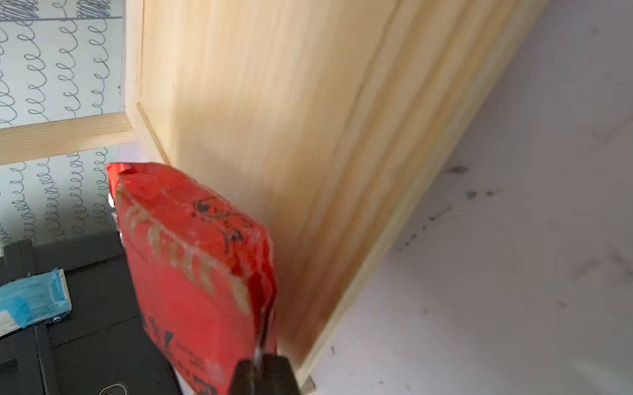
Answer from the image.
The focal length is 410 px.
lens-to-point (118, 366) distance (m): 0.342
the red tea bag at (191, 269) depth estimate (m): 0.101
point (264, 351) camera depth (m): 0.095
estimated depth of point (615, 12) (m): 0.070
